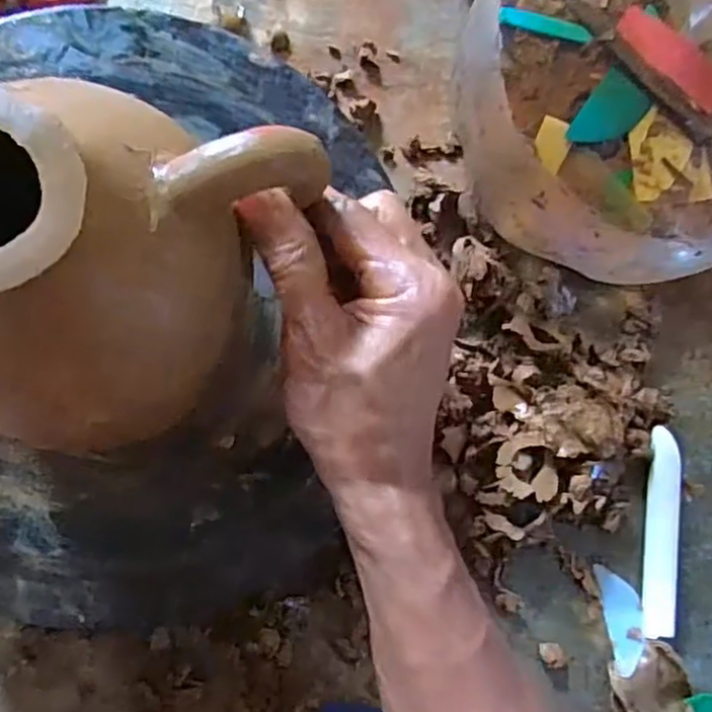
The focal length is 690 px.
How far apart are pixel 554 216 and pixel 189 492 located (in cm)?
26.0

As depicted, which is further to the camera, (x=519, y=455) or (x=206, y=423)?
(x=519, y=455)

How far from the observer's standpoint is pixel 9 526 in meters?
0.360

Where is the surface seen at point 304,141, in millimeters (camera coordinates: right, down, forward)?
(-18, -75, 248)

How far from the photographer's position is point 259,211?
0.881 feet

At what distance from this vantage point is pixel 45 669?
435 mm

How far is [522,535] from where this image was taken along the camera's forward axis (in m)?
0.467

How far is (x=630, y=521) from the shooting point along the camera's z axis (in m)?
0.513

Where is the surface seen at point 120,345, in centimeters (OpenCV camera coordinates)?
(-8.4, -0.3, 24.6)

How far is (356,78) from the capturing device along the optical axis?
505mm

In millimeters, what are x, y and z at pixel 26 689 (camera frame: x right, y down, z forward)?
(-211, 214, 433)

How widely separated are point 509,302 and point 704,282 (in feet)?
0.514

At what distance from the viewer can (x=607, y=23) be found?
1.663 ft

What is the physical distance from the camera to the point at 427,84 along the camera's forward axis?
0.514 meters

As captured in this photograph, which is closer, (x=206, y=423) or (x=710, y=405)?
(x=206, y=423)

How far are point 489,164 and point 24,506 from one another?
326 millimetres

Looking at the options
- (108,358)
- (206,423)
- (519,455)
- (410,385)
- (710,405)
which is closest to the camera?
(108,358)

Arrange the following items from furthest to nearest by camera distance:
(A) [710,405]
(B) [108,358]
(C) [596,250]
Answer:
(A) [710,405] > (C) [596,250] > (B) [108,358]

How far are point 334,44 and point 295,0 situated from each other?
0.041m

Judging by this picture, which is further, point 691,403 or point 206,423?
point 691,403

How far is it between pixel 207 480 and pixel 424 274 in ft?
0.599

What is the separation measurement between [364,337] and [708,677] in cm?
42.5

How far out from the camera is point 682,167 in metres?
0.512
